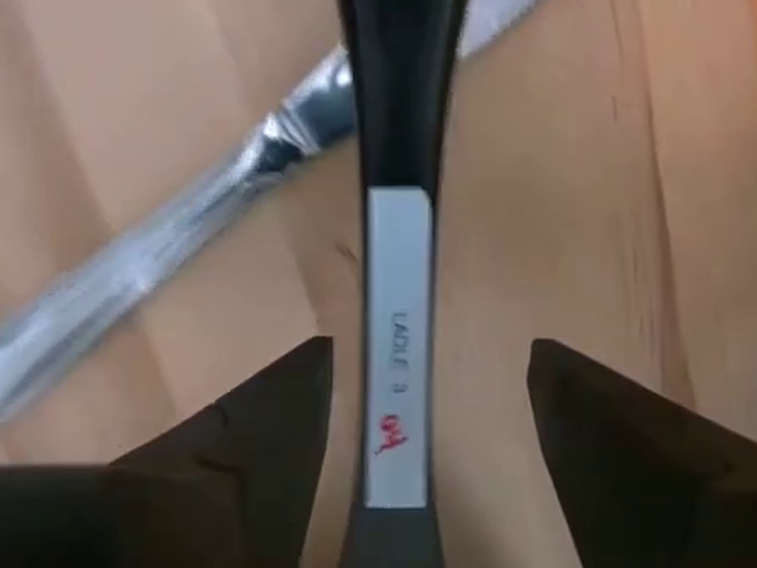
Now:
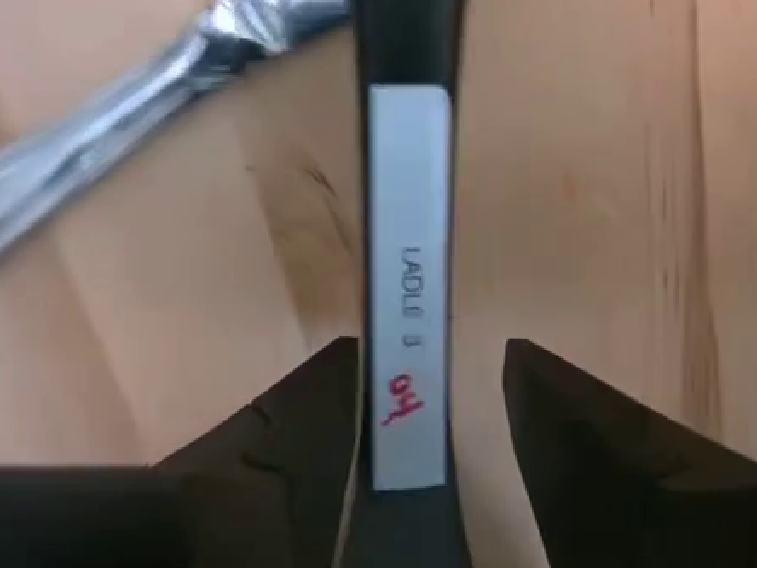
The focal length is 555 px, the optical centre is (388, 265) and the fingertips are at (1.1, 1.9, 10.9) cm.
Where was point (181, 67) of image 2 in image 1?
[240, 170]
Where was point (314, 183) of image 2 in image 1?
[342, 256]
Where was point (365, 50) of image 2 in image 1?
[366, 160]
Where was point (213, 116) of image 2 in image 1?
[264, 207]
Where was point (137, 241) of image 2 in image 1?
[204, 316]
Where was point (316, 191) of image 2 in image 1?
[343, 263]
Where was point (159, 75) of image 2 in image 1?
[223, 178]
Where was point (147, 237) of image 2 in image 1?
[212, 313]
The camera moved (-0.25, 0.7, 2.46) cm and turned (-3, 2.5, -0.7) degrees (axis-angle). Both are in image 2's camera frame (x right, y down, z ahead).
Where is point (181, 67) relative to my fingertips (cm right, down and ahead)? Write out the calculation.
Same point in image 1: (240, 170)
Lens distortion: small
Corrected for the turn = (240, 170) rotated by (3, -2.5, 0.7) degrees = (213, 136)
Shift in y = 136 − 67 = 69 px
Pixels from centre = 136 − 265 = -129 px
Depth = (focal length × move down − pixels from centre × move ahead) ÷ shift = (555 × 0.7 − (-129) × 2.46) ÷ 69 = (388.5 − (-317.34)) ÷ 69 = 705.84 ÷ 69 = 10.2 cm
Right of the camera = (x − centre x) × depth ÷ focal length = (181 − 388) × 10.2 ÷ 555 = -3.8 cm
Down from the camera = (y − centre y) × depth ÷ focal length = (67 − 265) × 10.2 ÷ 555 = -3.6 cm
Offset = (right, down, depth) − fingertips = (-3.8, -3.6, 10.2) − (1.1, 1.9, 10.9) = (-4.9, -5.5, -0.7) cm
Between the fingers? no
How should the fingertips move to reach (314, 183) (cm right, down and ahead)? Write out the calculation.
Same point in image 1: (342, 256)
Lens distortion: small
Corrected for the turn = (342, 256) rotated by (3, -2.5, 0.7) degrees = (318, 226)
Shift in y = 226 − 183 = 43 px
Pixels from centre = 226 − 265 = -39 px
Depth = (focal length × move down − pixels from centre × move ahead) ÷ shift = (555 × 0.7 − (-39) × 2.46) ÷ 43 = (388.5 − (-95.94)) ÷ 43 = 484.44 ÷ 43 = 11.3 cm
Right of the camera = (x − centre x) × depth ÷ focal length = (314 − 388) × 11.3 ÷ 555 = -1.5 cm
Down from the camera = (y − centre y) × depth ÷ focal length = (183 − 265) × 11.3 ÷ 555 = -1.7 cm
Offset = (right, down, depth) − fingertips = (-1.5, -1.7, 11.3) − (1.1, 1.9, 10.9) = (-2.6, -3.6, 0.4) cm
Between the fingers? no
